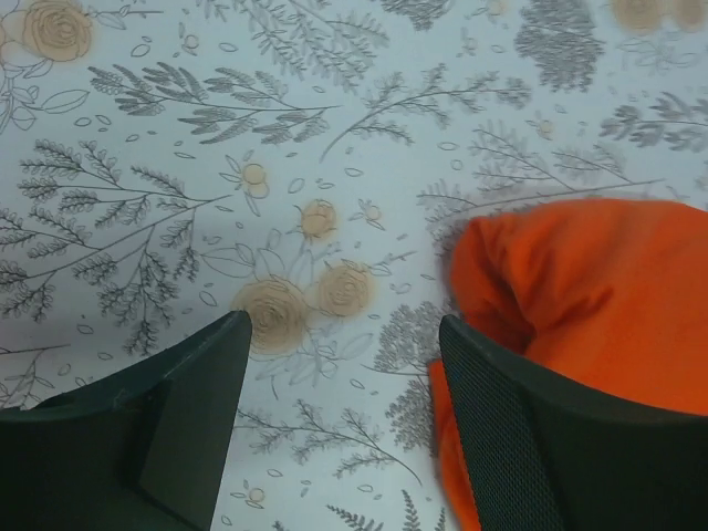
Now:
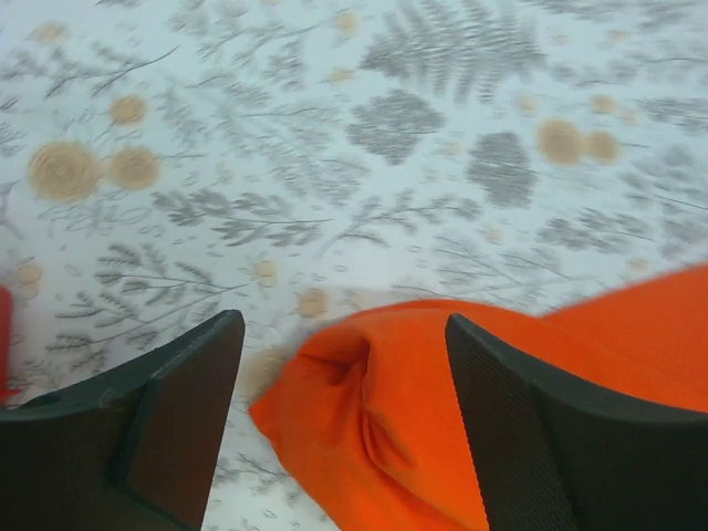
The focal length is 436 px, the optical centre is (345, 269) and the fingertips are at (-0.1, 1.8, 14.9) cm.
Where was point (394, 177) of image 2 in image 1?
[421, 47]
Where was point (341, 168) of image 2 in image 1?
[351, 33]
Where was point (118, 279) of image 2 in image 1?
[54, 191]
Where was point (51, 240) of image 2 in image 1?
out of view
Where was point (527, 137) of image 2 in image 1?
out of view
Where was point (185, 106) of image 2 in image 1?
out of view
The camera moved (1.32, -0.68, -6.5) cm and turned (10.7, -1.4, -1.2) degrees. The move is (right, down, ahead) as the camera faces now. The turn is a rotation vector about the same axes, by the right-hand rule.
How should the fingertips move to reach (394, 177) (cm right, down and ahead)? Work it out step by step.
Match in image 1: (421, 47)
Lens distortion: small
Corrected for the turn = (421, 47) rotated by (-10.7, 1.4, 1.2) degrees = (430, 142)
Shift in x = 430 - 394 = 36 px
Pixels from centre = 430 - 345 = 85 px
Depth = (focal length * move right - pixels from centre * move ahead) / shift = (436 * 1.32 - 85 * (-6.5)) / 36 = (575.52 - (-552.5)) / 36 = 1128.02 / 36 = 31.3 cm
Right of the camera = (x - centre x) * depth / focal length = (394 - 345) * 31.3 / 436 = 3.5 cm
Down from the camera = (y - centre y) * depth / focal length = (177 - 269) * 31.3 / 436 = -6.6 cm
Offset = (right, down, depth) - fingertips = (3.5, -6.6, 31.3) - (-0.1, 1.8, 14.9) = (3.6, -8.4, 16.4) cm
Would the fingertips close on that exact spot? no
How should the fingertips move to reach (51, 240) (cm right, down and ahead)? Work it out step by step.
Match in image 1: out of view, so can't triangulate
Depth by eye ~ 25.8 cm
Right of the camera ~ -17.7 cm
Down from the camera ~ -1.7 cm
Offset = (right, down, depth) - fingertips = (-17.7, -1.7, 25.8) - (-0.1, 1.8, 14.9) = (-17.6, -3.5, 10.9) cm
Would the fingertips close on that exact spot? no
